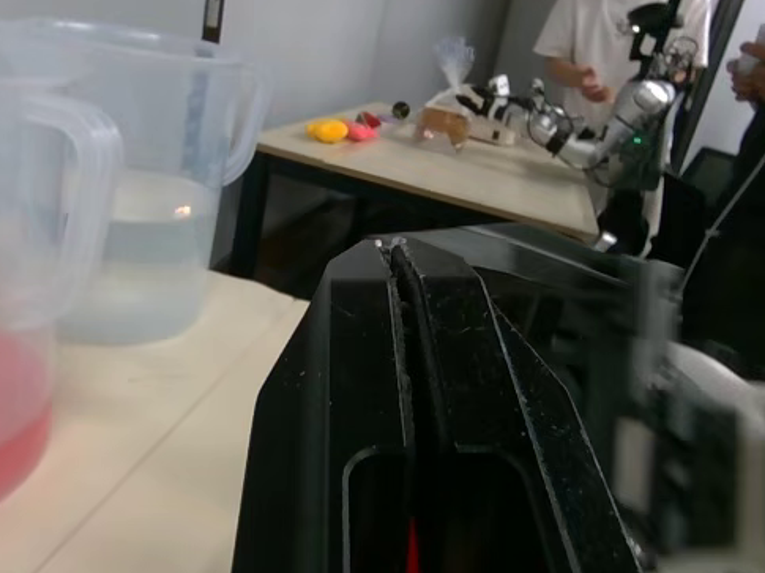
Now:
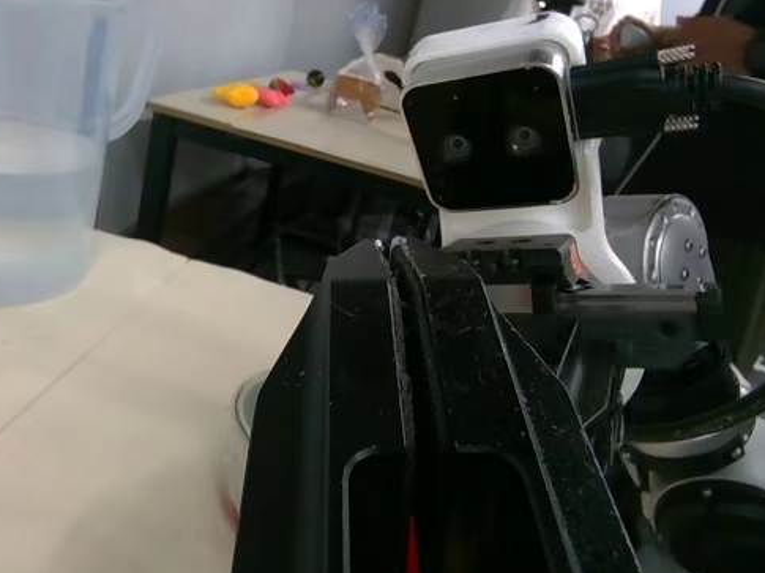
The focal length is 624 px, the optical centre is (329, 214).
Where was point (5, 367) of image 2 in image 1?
[136, 405]
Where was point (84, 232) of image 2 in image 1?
[200, 274]
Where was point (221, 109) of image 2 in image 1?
[312, 145]
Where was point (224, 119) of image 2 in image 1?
[316, 155]
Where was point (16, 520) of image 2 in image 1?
[158, 556]
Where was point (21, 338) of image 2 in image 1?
[147, 377]
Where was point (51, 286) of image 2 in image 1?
[171, 326]
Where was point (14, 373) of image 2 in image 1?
[144, 411]
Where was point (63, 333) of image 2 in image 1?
[185, 373]
